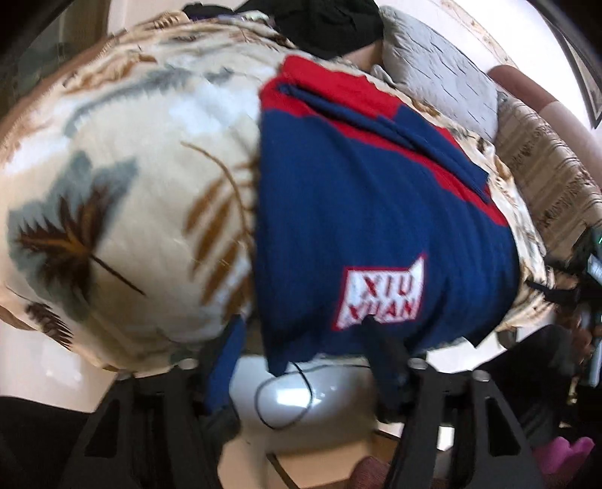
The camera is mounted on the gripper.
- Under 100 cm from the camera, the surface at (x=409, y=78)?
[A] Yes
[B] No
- A
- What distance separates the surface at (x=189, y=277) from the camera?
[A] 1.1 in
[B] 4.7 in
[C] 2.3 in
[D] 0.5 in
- B
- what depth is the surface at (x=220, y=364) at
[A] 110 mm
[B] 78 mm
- B
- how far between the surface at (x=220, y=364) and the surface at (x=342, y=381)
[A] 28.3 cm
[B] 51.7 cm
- B
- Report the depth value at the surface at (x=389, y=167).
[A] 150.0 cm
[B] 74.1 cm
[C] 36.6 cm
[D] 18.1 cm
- D
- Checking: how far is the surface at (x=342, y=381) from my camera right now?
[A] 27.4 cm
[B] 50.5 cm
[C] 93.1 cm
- B
